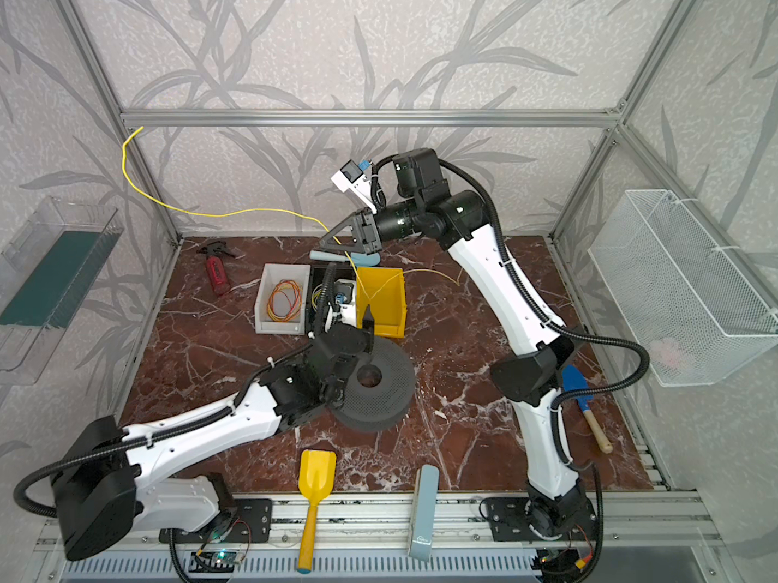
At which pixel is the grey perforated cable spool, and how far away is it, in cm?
(393, 395), 84.7 cm
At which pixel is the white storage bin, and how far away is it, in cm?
(282, 299), 101.5 cm
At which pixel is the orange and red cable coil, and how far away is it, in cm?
(283, 304), 101.3 cm
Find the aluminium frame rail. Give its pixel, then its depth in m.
(600, 120), 0.969 m
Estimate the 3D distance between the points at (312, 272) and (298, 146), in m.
0.33
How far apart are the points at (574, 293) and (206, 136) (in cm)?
110.0
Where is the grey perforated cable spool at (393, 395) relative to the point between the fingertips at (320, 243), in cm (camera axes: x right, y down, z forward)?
14.3, 30.9, 16.6
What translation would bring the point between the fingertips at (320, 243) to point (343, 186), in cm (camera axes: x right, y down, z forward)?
3.9, -8.9, -4.0
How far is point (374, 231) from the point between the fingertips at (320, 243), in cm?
10.8
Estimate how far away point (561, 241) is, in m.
1.27
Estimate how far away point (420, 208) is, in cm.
59.9
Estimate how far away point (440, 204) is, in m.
0.57
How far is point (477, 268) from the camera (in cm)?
56.3
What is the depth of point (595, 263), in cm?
90.7
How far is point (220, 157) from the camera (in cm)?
107.0
